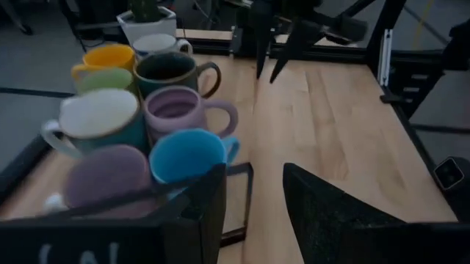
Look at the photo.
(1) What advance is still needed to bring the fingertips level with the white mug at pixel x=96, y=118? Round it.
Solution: 18 cm
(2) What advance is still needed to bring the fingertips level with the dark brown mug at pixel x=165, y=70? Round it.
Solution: 33 cm
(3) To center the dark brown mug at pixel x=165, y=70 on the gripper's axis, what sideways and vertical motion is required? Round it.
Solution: 14 cm to the left, then 2 cm up
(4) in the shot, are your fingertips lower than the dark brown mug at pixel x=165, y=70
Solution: yes
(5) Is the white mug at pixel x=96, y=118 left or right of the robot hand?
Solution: left
